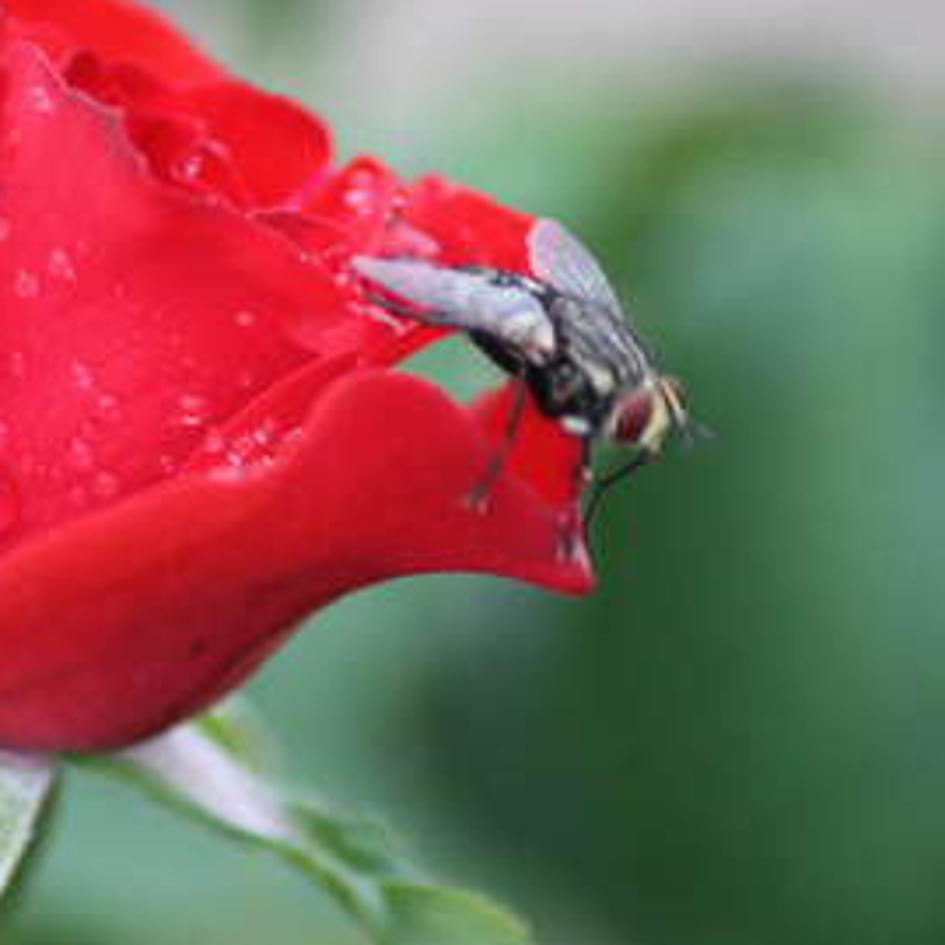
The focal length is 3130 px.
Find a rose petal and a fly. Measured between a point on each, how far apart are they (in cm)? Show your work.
Rose petal: pixel (229, 568), depth ≈ 10.5 cm
Fly: pixel (551, 348), depth ≈ 10.6 cm
Difference across the image ≈ 1.3 cm
Depth difference = 10.6 - 10.5 = 0.1 cm
Total distance = sqrt(difference across the image^2 + depth difference^2) = sqrt(1.3^2 + 0.1^2) = 1.3 cm
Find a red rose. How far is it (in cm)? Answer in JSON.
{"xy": [141, 379], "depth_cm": 10.9}
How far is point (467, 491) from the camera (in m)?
0.102
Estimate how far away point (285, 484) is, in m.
0.101
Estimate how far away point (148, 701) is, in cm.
11.6
